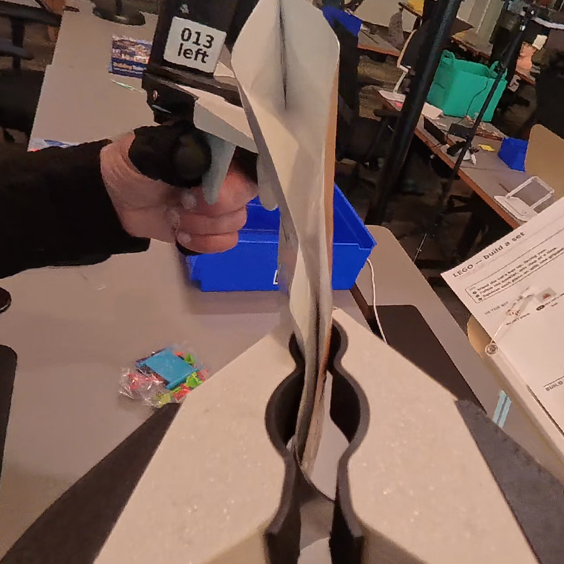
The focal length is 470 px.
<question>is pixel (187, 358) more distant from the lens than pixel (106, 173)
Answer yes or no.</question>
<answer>yes</answer>
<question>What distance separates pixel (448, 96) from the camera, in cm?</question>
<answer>316.5 cm</answer>
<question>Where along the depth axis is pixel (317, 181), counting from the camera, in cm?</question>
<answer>11.4 cm</answer>
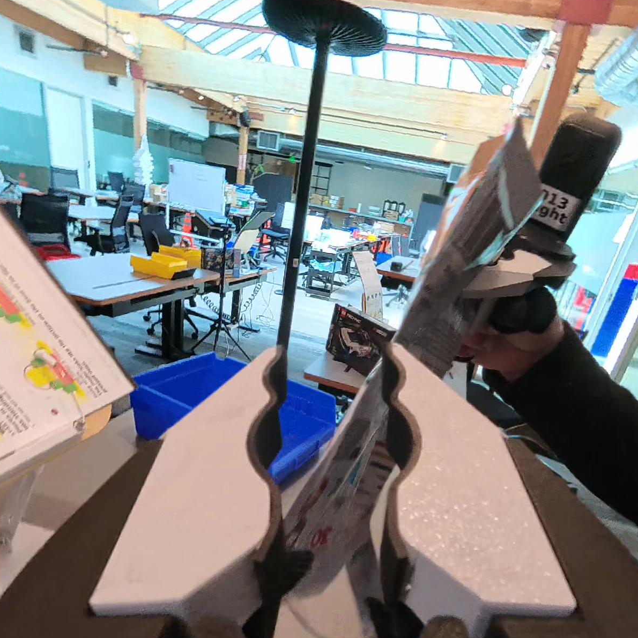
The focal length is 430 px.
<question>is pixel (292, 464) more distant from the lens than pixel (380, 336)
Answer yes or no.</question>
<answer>no</answer>
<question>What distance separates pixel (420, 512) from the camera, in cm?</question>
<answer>7.1 cm</answer>
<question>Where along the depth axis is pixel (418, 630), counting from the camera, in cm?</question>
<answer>33.0 cm</answer>
